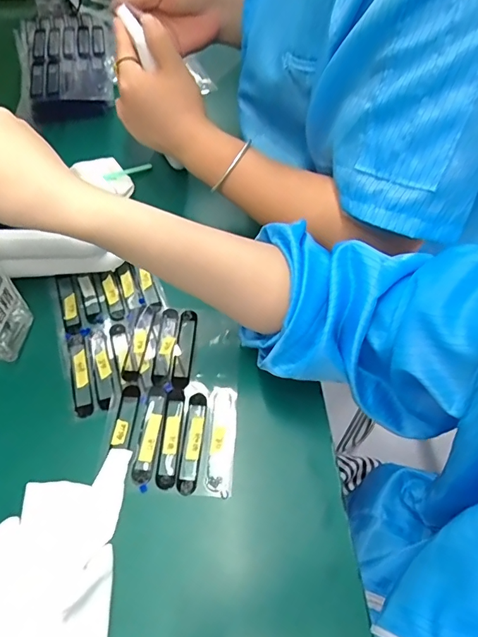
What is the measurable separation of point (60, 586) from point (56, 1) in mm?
788

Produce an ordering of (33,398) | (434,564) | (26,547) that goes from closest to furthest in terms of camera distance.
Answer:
(434,564) → (26,547) → (33,398)

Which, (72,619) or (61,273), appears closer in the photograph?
(72,619)

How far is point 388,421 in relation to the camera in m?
0.358

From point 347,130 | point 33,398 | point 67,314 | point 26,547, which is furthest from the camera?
point 67,314

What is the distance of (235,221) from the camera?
0.526m

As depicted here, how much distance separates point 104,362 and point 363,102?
11.58 inches

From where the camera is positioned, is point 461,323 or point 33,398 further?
point 33,398

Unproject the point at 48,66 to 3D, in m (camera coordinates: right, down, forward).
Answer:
(-0.233, -0.309, 0.552)

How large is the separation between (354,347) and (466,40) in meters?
0.201

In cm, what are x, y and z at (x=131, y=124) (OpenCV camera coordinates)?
(-10.7, -19.3, 44.9)

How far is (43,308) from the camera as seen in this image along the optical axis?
1.412 feet

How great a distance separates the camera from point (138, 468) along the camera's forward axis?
0.346m

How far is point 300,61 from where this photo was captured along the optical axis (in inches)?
14.87

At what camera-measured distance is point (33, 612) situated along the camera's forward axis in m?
0.283

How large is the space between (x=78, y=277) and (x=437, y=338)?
0.337 meters

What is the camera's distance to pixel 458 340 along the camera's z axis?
262mm

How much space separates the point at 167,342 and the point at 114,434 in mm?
91

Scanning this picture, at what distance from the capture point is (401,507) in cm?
42.2

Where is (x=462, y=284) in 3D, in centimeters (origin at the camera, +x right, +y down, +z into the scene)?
(12.7, -1.9, 25.7)

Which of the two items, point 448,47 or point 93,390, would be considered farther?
point 93,390

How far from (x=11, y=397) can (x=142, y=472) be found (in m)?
0.138

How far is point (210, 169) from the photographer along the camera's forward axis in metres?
0.439
